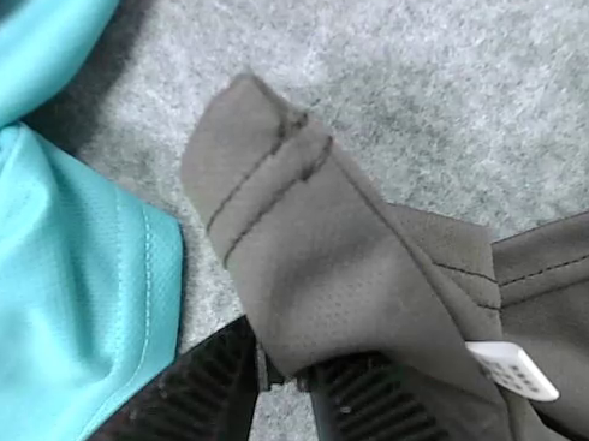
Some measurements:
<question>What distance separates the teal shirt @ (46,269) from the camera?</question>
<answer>Approximately 11.8 centimetres.</answer>
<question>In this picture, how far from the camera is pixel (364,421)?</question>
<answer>Depth: 9.1 centimetres.</answer>
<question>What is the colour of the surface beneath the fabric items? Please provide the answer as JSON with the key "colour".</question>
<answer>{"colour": "grey"}</answer>
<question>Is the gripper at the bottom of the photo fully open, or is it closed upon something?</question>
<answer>The gripper appears to be closed upon a piece of fabric.</answer>
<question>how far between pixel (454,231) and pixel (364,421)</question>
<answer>I get 5.8 centimetres.</answer>
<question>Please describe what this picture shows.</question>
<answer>The picture shows a black gripper holding a brownish-grey stitched fabric item above a speckled surface, with a bright turquoise fabric item lying to the left.</answer>
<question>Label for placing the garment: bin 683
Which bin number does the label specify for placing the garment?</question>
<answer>The label specifies bin 683.</answer>
